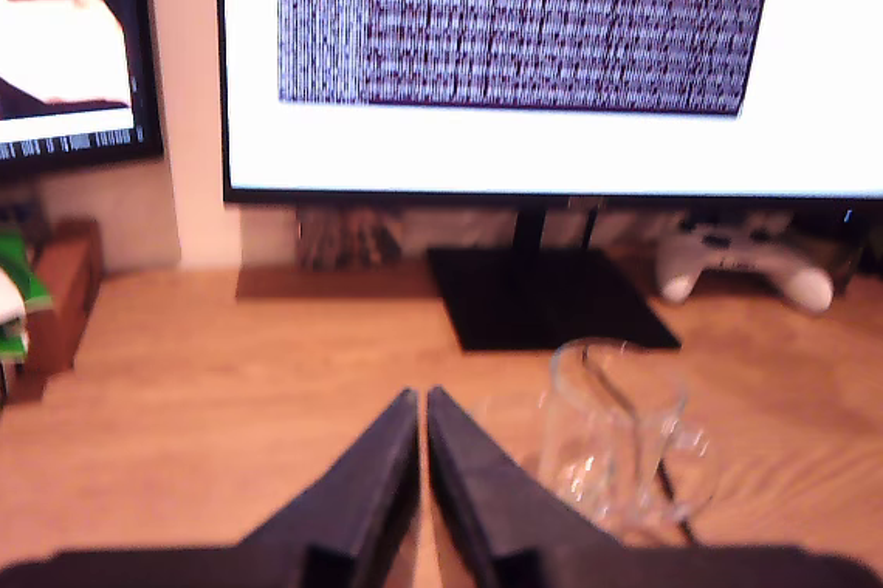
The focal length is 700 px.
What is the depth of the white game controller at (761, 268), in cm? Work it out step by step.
True span ≈ 15.3 cm
Edges: (657, 261), (826, 273)
Span in pixels = sqrt((826 - 657)^2 + (273 - 261)^2) = 169 px
Depth = focal length * true span / span in pixels = 700 * 15.3 / 169 = 63.4 cm
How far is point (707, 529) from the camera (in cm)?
40.8
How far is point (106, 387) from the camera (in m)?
0.48
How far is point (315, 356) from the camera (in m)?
0.54
